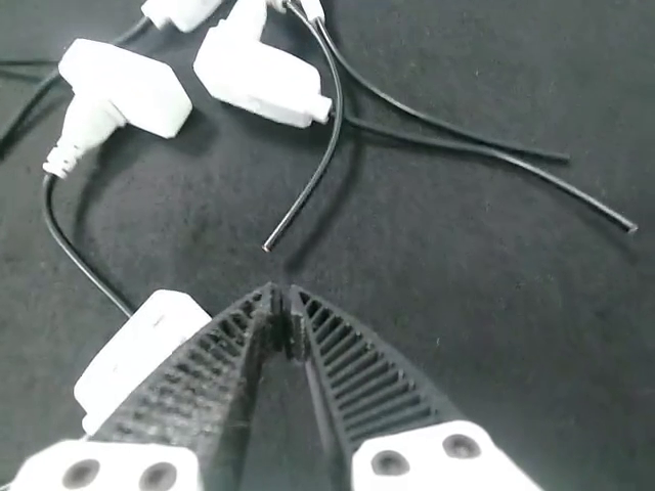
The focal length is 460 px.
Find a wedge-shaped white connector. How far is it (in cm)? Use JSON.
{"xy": [260, 78], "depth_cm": 18.8}
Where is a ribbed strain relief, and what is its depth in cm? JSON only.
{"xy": [62, 159], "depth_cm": 19.8}
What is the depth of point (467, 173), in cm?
19.5
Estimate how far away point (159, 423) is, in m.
0.081
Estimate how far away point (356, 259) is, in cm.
18.8
